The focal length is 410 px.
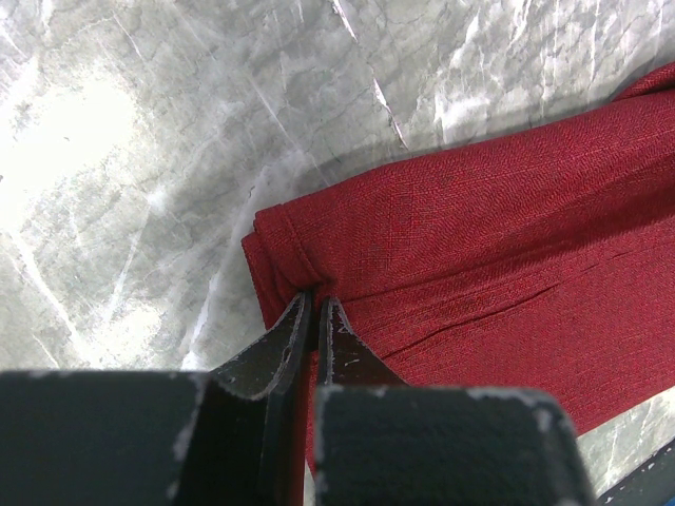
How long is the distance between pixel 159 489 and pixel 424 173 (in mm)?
132

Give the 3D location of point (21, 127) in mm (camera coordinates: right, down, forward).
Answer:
(-88, -36, 114)

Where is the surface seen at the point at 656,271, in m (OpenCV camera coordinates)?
(0.162, 0.008, 0.207)

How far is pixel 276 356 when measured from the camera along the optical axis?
88 millimetres

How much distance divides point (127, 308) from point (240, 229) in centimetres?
4.7

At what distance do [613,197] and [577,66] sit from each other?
0.185 ft

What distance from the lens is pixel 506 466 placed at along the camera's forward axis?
30mm

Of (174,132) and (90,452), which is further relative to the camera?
(174,132)

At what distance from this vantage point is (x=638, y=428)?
26.9cm

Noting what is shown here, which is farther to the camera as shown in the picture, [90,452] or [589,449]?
[589,449]

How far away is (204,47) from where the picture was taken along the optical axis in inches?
4.79

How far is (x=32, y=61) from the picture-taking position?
11.0cm

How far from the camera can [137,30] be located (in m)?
0.115

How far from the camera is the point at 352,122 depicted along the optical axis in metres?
0.143

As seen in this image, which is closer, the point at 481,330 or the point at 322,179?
the point at 322,179

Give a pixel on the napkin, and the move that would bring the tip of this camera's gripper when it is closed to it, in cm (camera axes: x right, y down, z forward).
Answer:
[496, 232], offset (6.9, -2.7, 1.3)

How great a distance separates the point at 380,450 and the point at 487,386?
18.8cm

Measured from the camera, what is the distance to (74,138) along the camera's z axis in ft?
0.389
